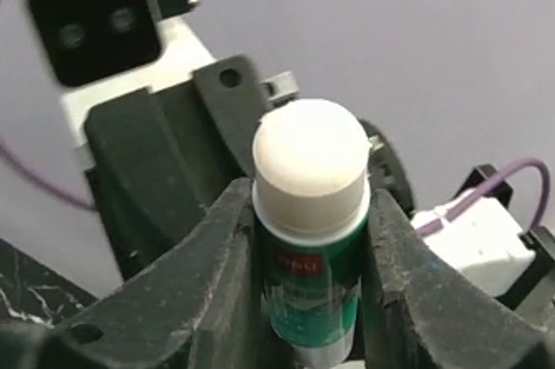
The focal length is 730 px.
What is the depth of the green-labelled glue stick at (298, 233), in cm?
11.7
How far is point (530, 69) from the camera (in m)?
0.797
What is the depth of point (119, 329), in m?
0.075
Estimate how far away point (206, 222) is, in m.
0.118
